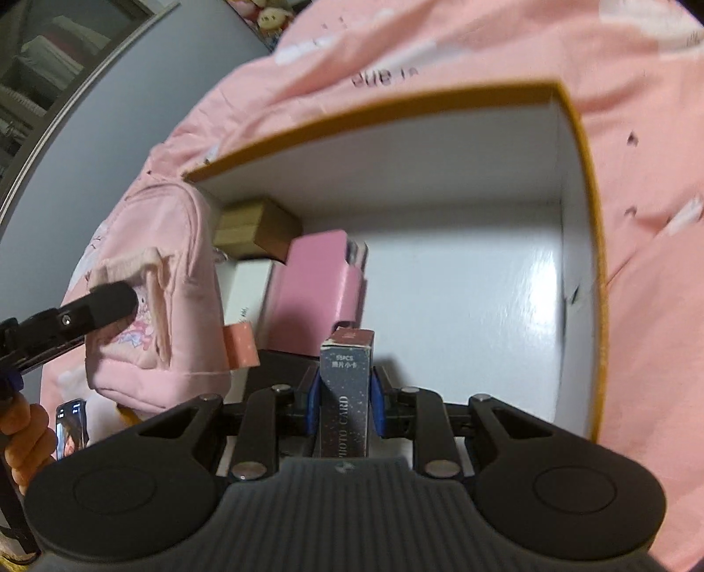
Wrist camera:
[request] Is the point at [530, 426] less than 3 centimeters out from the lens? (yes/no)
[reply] No.
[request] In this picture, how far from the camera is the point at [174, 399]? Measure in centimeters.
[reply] About 12.6 centimeters from the camera.
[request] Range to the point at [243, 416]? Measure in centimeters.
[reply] 8.1 centimeters.
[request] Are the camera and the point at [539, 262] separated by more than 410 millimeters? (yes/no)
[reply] No.
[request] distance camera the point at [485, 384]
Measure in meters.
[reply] The depth is 0.190 meters.
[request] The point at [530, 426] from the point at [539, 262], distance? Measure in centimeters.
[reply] Roughly 16.0 centimeters.
